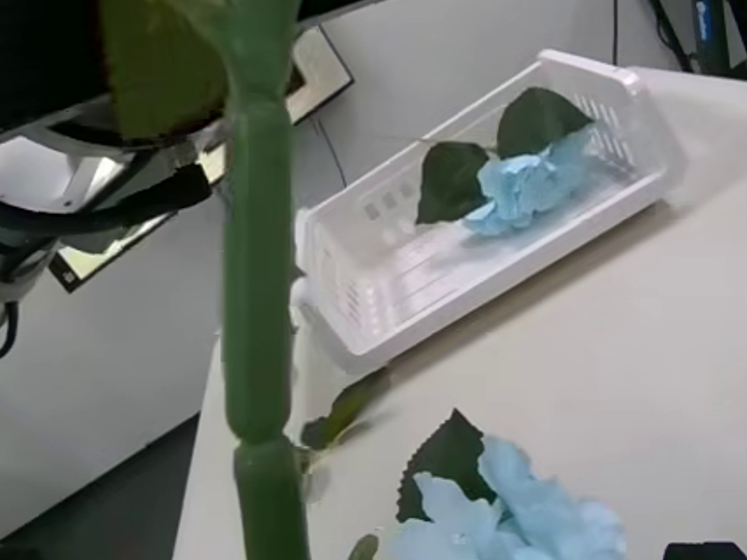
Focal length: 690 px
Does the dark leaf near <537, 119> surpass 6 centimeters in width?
yep
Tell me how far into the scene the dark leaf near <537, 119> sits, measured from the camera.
I'd say 0.70 meters.
